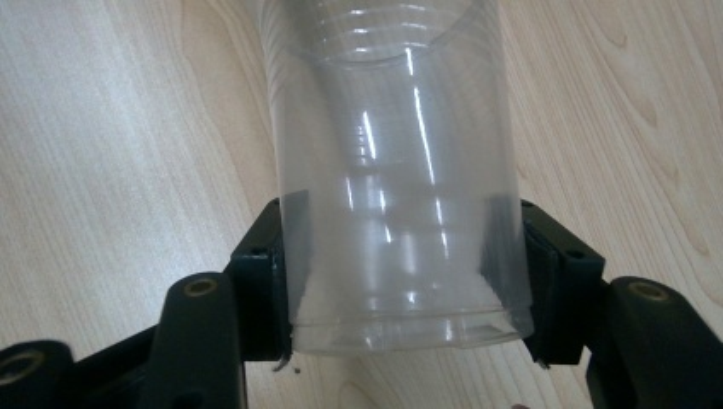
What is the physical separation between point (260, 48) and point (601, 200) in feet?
0.662

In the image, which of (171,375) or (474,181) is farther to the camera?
(474,181)

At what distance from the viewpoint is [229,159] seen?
173 millimetres

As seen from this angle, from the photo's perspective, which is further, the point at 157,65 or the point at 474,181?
the point at 157,65

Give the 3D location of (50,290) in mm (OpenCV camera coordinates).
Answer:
(-132, 36, 157)

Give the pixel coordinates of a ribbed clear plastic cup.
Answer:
[396, 171]

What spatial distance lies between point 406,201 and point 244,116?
0.126 meters

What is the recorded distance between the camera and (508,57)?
204 millimetres

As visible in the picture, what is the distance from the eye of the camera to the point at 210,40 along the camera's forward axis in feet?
0.573

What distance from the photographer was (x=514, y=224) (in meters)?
0.081

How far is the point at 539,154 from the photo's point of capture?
204 mm

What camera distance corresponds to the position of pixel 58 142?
0.527ft

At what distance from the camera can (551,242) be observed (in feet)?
0.253

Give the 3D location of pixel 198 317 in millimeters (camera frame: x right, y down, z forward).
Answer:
(-27, 19, 62)

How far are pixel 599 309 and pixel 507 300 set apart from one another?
0.017 meters

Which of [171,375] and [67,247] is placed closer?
[171,375]

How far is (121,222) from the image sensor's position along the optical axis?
163 mm

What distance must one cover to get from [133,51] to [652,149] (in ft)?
0.931
